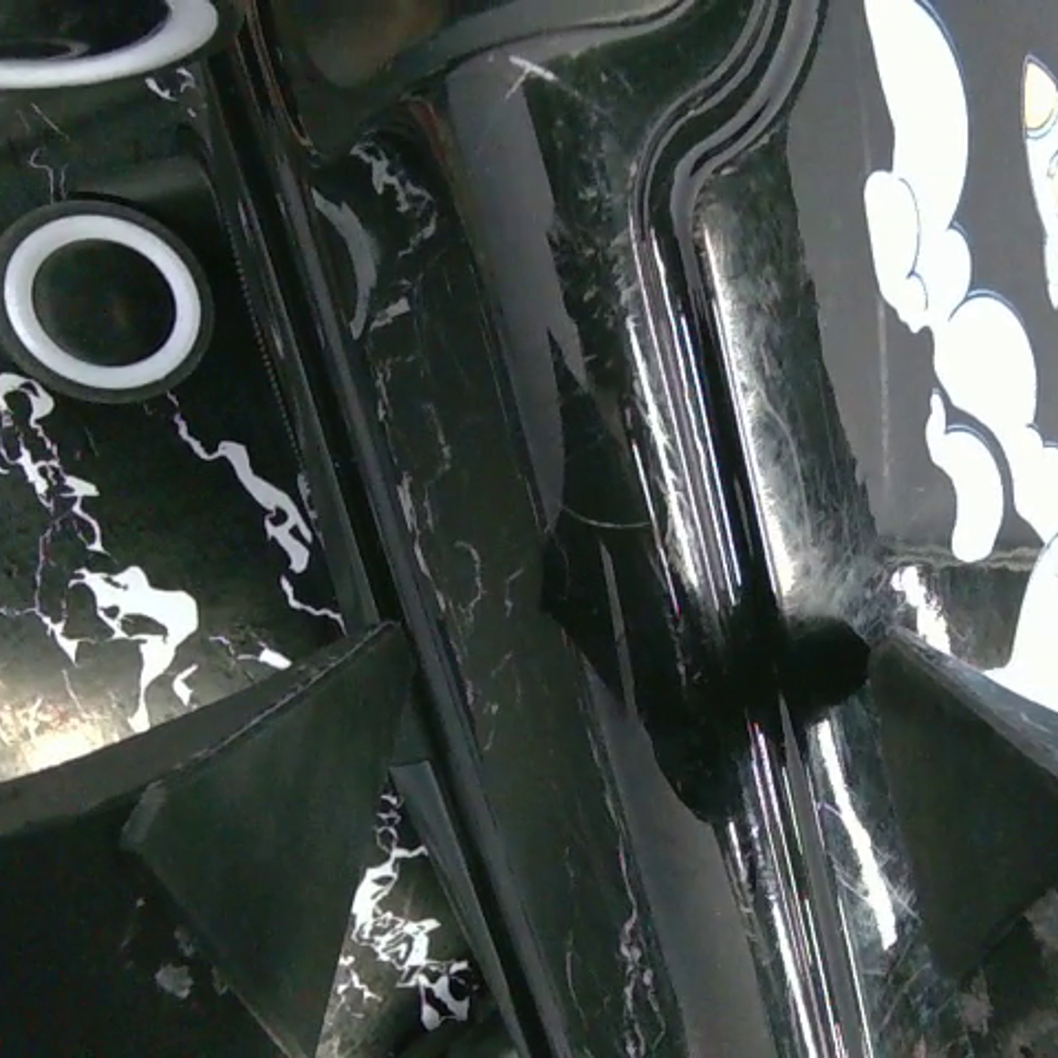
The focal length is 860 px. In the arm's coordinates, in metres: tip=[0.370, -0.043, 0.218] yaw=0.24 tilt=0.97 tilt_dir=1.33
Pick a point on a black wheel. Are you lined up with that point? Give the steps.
Black wheel: at (95, 296)
Spot straight below the gripper: (633, 648)
Error right in the picture: about -0.074 m
Error up in the picture: about 0.088 m
Picture right, in the arm's axes = (cos(yaw), sin(yaw)) = (cos(0.24), sin(0.24)) = (0.971, 0.238)
Picture up, in the arm's axes = (-sin(yaw), cos(yaw)) = (-0.238, 0.971)
Move = error right * picture right + error up * picture up = -0.074 * (0.971, 0.238) + 0.088 * (-0.238, 0.971) = (-0.093, 0.068) m
New position = tip + move = (0.370, -0.043) + (-0.093, 0.068) = (0.277, 0.025) m
Distance to move = sqrt((-0.093)^2 + 0.068^2) = 0.115 m
Lined up (within 0.02 m)? 0.115 >= 0.02, so no
